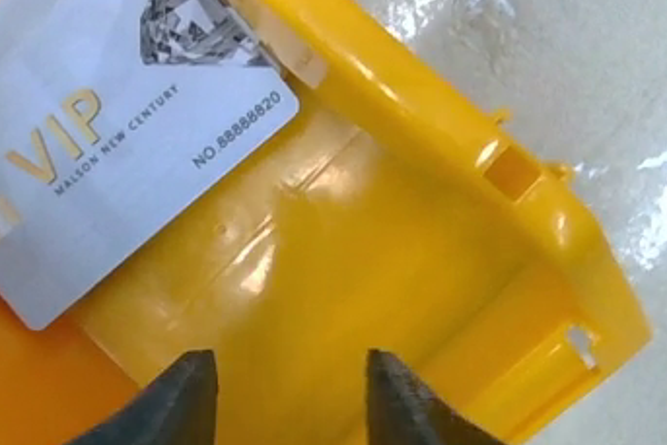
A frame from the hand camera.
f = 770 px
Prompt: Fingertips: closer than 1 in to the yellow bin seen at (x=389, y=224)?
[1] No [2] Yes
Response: 1

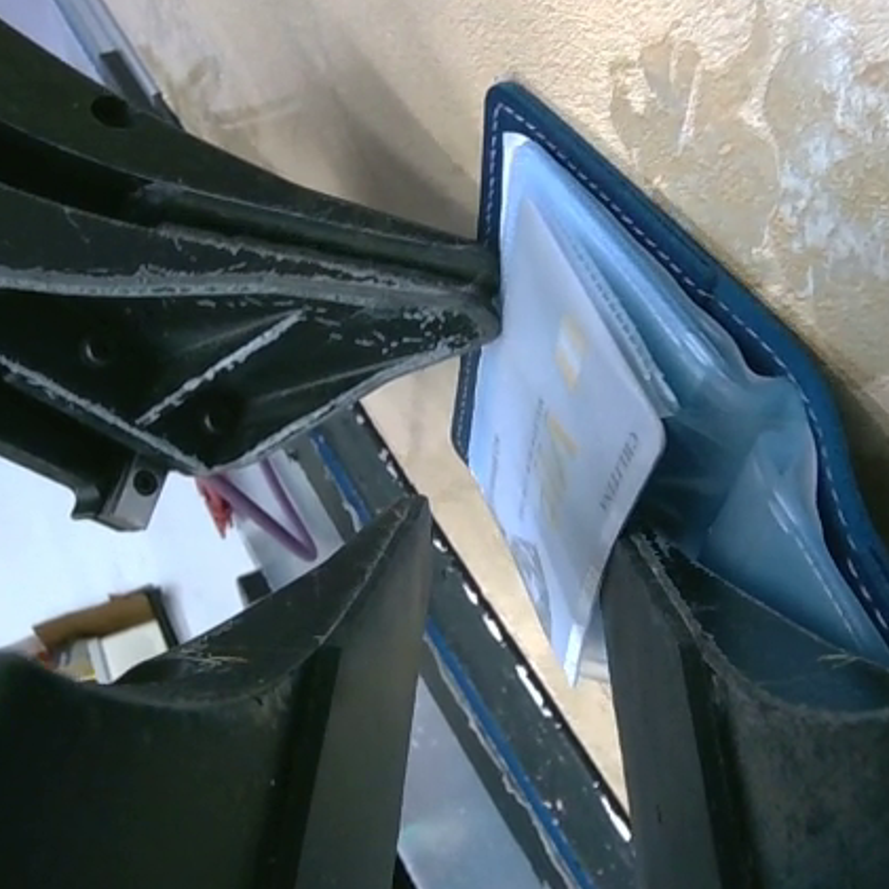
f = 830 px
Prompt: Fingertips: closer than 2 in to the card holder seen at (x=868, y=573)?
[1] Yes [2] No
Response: 2

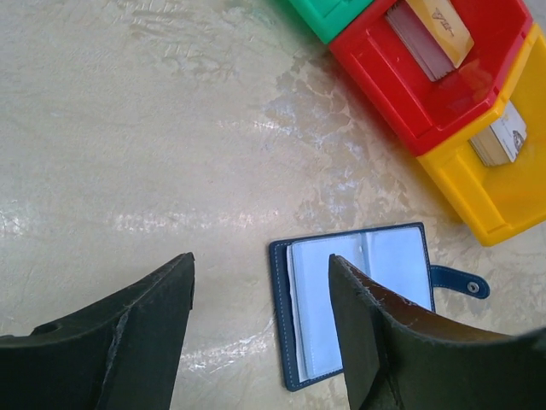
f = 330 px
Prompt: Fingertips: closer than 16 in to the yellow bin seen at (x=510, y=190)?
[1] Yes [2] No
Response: 1

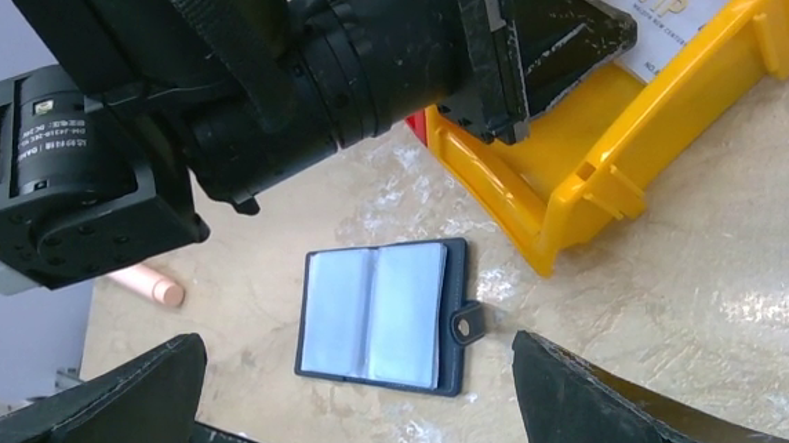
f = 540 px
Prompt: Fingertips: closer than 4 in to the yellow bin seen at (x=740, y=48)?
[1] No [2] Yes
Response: 1

